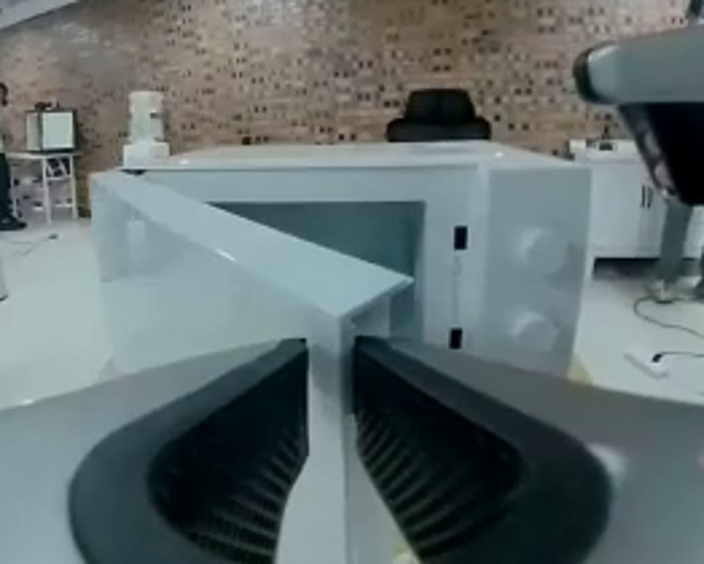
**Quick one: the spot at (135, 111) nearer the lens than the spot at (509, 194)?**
no

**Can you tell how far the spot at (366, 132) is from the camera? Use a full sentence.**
The spot at (366, 132) appears at a camera distance of 2.82 metres.

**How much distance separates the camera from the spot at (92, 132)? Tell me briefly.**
The depth of the spot at (92, 132) is 3.53 metres.

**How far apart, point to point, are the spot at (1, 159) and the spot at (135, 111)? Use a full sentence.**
The segment joining the spot at (1, 159) and the spot at (135, 111) has a length of 1.74 metres.

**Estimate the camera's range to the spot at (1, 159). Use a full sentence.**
From the lens, the spot at (1, 159) is about 3.15 metres away.

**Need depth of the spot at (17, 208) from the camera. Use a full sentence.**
Looking through the camera, the spot at (17, 208) is about 3.75 metres away.

